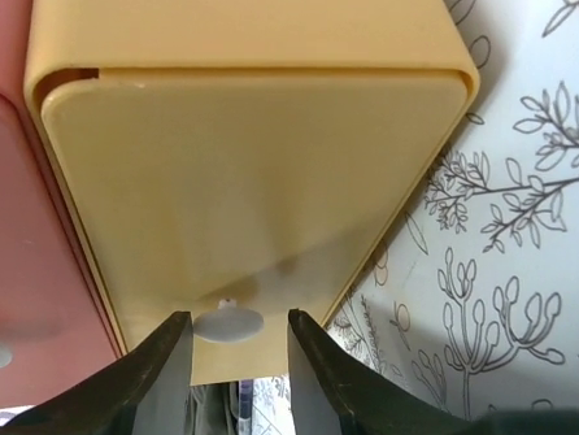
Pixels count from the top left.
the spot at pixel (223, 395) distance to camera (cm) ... 45.7
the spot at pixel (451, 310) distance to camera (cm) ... 10.7
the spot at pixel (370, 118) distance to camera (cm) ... 8.7
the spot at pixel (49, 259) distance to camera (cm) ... 10.6
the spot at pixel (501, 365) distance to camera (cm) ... 9.2
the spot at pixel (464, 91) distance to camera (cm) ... 8.7
